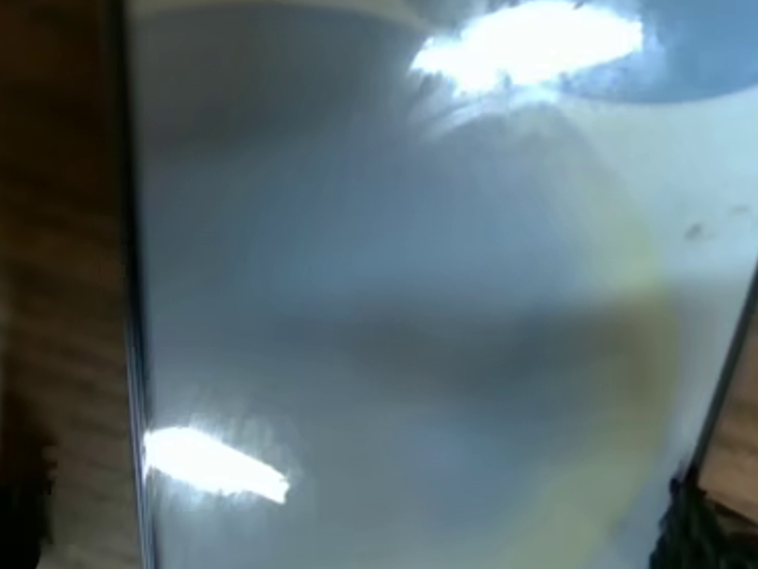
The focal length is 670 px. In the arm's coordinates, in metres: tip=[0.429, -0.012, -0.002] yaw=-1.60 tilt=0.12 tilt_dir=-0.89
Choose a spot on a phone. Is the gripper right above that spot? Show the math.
Phone: at (473, 116)
Where the gripper would land: (345, 501)
Offset right in the image ≈ 0.015 m
Offset up in the image ≈ 0.056 m
Image right, in the arm's axes = (cos(yaw), sin(yaw)) = (cos(-1.60), sin(-1.60)) = (-0.029, -1.000)
Image up, in the arm's axes = (-sin(yaw), cos(yaw)) = (1.000, -0.029)
Move = offset right × image right + offset up × image up = 0.015 × (-0.029, -1.000) + 0.056 × (1.000, -0.029) = (0.056, -0.017) m
Target = tip + move = (0.429, -0.012) + (0.056, -0.017) = (0.485, -0.029) m
Distance to move = √(0.056² + (-0.017)²) = 0.059 m
Lined up (within 0.02 m)? 0.059 ≥ 0.02, so no
